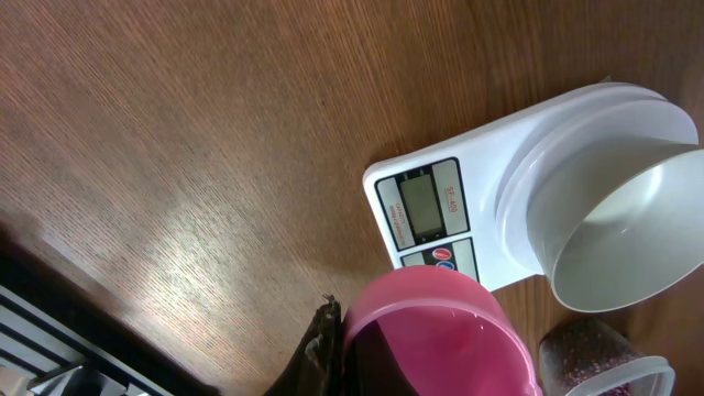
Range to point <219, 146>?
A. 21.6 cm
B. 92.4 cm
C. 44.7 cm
A
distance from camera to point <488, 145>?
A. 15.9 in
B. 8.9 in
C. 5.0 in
B
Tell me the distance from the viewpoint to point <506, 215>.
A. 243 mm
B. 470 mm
A
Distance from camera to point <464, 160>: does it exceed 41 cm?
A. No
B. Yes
A
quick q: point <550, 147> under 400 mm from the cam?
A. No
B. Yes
B
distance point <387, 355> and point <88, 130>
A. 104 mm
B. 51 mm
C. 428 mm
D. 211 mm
D
